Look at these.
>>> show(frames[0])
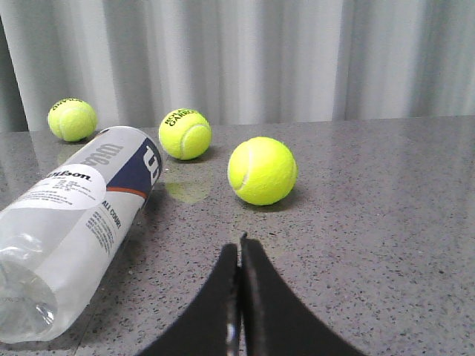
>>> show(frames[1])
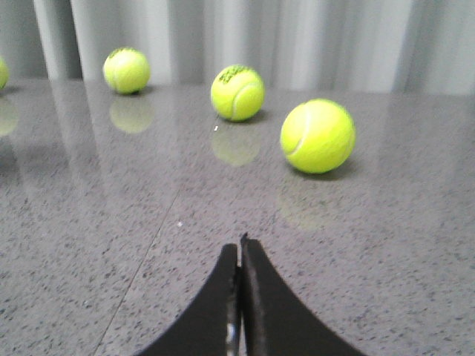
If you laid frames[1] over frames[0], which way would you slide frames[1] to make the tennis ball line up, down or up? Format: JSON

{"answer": "down"}

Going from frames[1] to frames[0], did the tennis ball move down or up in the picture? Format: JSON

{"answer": "down"}

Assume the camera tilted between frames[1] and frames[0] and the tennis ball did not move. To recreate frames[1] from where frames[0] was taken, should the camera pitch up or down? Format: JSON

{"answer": "down"}

